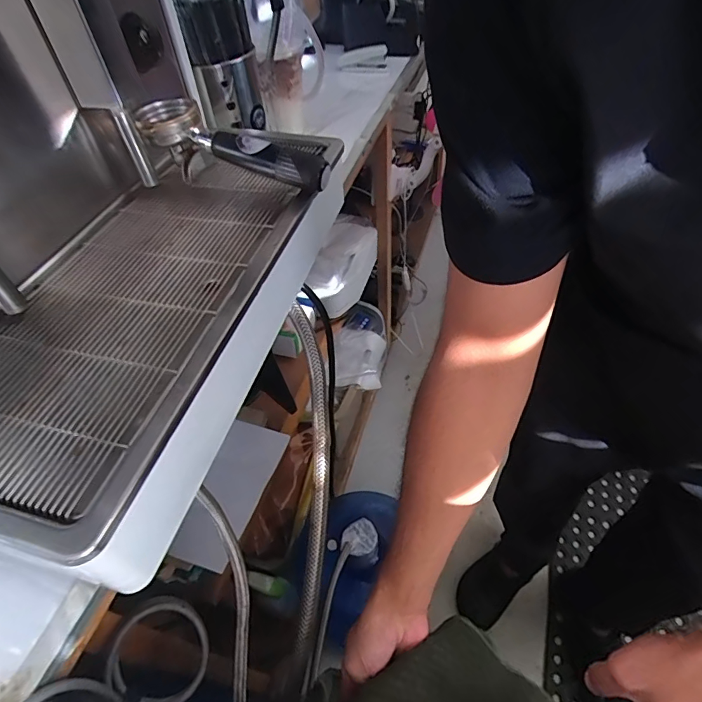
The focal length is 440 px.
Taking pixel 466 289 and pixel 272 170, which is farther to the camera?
pixel 272 170

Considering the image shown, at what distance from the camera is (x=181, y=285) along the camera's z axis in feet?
1.24

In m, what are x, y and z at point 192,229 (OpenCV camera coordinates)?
(-0.156, -0.120, 0.432)

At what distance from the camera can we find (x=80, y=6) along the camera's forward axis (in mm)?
369

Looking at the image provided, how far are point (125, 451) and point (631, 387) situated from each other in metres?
0.54

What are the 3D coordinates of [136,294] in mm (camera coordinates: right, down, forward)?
(-183, -48, 375)

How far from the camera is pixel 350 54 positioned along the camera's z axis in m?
0.96

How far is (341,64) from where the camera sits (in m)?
0.96

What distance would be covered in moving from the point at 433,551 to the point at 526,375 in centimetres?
18.1

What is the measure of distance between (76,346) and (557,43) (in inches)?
14.07

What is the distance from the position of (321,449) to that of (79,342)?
0.26 meters

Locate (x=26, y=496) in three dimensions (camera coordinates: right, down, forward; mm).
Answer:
(-195, 87, 265)

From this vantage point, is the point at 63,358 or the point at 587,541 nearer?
the point at 63,358

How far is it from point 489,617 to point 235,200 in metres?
1.01

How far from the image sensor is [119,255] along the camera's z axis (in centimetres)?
40.9

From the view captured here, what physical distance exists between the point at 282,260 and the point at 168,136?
181 millimetres

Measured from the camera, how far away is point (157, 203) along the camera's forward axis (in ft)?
1.50

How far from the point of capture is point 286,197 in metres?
0.47

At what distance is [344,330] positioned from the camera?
112.0cm

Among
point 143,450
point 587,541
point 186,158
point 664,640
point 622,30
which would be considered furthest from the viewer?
point 587,541

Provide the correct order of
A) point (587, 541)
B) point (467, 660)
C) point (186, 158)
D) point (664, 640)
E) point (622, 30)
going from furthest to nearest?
1. point (587, 541)
2. point (186, 158)
3. point (467, 660)
4. point (664, 640)
5. point (622, 30)

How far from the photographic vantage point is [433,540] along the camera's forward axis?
393mm

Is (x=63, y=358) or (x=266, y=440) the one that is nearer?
(x=63, y=358)
